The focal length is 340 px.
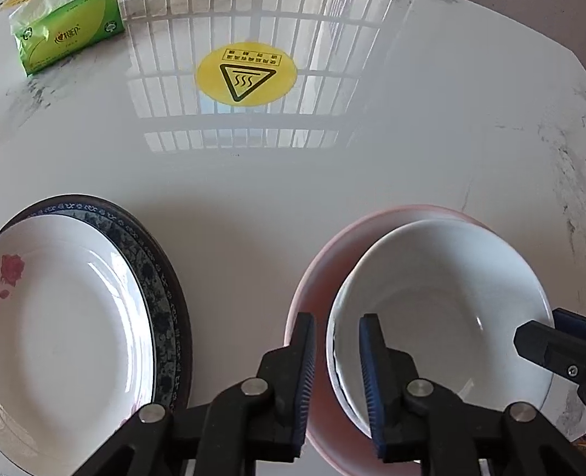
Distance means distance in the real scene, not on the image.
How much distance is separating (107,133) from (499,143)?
0.40 metres

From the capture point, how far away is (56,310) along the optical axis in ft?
0.62

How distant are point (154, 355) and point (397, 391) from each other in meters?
0.14

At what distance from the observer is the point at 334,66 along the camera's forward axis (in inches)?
12.55

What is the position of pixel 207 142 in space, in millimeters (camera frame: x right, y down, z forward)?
(-73, -79, 266)

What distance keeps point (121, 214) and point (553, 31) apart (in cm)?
174.9

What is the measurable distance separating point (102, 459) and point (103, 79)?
349 millimetres

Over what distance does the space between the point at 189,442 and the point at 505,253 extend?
0.474 ft

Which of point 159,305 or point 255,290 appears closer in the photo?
point 159,305

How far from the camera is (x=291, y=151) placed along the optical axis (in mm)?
271

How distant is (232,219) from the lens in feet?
0.80

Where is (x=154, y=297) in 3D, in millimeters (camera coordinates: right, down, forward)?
(-88, 37, 196)

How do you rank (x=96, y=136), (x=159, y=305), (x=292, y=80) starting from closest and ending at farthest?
(x=159, y=305), (x=96, y=136), (x=292, y=80)

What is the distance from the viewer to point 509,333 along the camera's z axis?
136 mm

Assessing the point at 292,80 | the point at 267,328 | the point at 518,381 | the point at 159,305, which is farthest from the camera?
the point at 292,80

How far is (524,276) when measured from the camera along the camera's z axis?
12.7 centimetres

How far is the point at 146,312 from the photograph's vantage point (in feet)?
0.56

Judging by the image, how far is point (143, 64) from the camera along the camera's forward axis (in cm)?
29.3

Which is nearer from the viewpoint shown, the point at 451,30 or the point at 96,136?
the point at 96,136

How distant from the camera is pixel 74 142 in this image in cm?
25.2

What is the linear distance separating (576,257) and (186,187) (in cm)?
39.9

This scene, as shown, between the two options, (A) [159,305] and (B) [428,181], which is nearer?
(A) [159,305]

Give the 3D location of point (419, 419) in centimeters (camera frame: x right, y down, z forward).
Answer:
(2.9, 4.4, 6.8)
